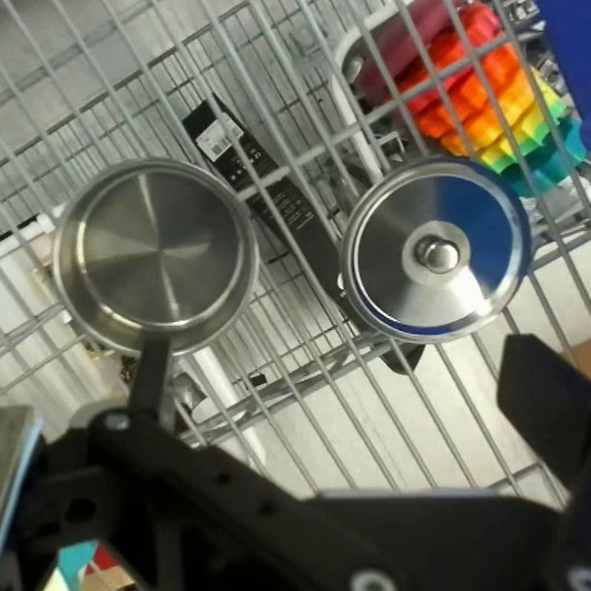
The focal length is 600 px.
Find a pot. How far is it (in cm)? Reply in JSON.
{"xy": [158, 250], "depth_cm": 31.6}
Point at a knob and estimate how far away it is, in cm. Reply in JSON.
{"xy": [438, 254], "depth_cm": 31.7}
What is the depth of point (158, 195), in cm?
30.7
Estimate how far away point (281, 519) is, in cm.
8.0
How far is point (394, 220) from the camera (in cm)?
31.9
